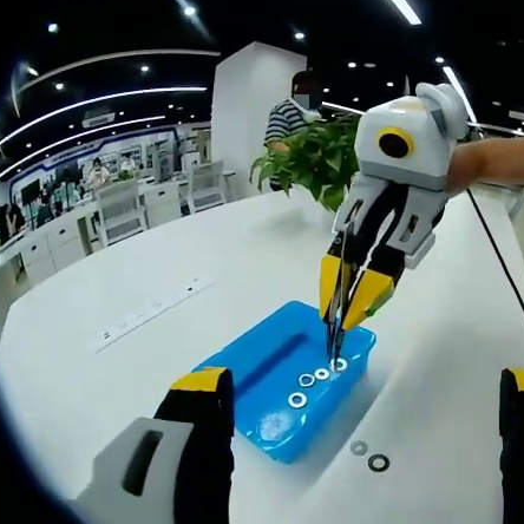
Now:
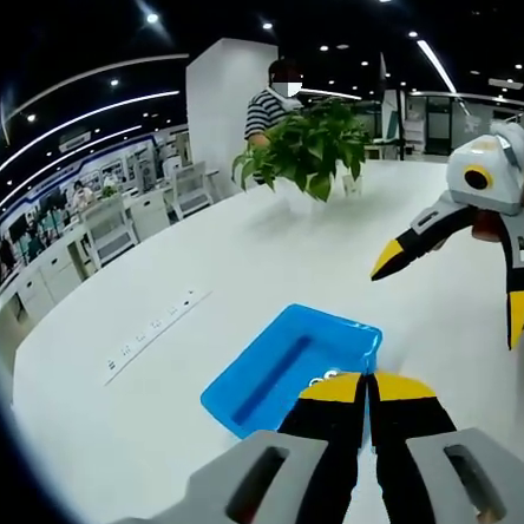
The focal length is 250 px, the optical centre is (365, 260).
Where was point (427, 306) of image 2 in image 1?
[424, 320]
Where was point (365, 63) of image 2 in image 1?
[390, 84]
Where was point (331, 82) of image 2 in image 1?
[355, 99]
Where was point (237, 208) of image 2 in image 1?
[250, 209]
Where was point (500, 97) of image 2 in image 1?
[519, 130]
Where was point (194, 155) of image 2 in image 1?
[213, 153]
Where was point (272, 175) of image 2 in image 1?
[288, 181]
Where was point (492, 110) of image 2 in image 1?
hidden
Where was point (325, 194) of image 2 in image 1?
[337, 205]
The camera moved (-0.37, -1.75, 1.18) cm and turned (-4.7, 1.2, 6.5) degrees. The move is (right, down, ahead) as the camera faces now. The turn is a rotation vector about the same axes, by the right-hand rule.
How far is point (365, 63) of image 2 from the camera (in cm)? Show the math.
In image 1: (390, 84)
Lens distortion: too large to triangulate
Depth ~ 381.7 cm
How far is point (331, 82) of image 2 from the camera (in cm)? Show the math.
In image 1: (355, 99)
Lens distortion: too large to triangulate
Depth ~ 427.0 cm
